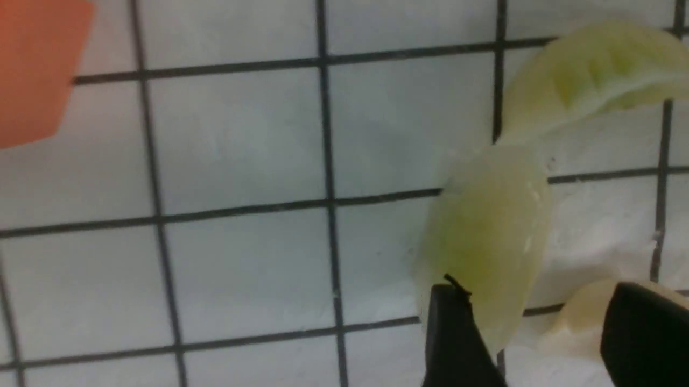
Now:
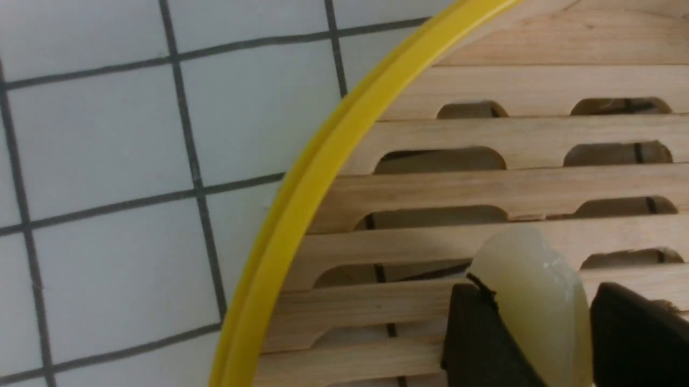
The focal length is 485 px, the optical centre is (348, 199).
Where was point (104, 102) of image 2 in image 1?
out of view
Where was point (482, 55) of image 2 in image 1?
out of view
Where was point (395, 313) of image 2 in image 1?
out of view
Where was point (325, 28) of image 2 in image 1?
out of view
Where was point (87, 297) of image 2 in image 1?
out of view
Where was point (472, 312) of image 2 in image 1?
on the gripper
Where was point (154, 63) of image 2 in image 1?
out of view
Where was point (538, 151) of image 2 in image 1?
out of view
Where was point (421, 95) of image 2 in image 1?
out of view
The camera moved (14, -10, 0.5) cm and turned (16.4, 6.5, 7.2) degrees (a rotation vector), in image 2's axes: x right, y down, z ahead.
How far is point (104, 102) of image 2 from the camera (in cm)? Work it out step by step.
Match in image 1: out of view, so can't triangulate
Estimated depth: about 14.8 cm
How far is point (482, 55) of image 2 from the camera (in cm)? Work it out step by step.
Match in image 1: out of view, so can't triangulate
Estimated depth: about 13.8 cm
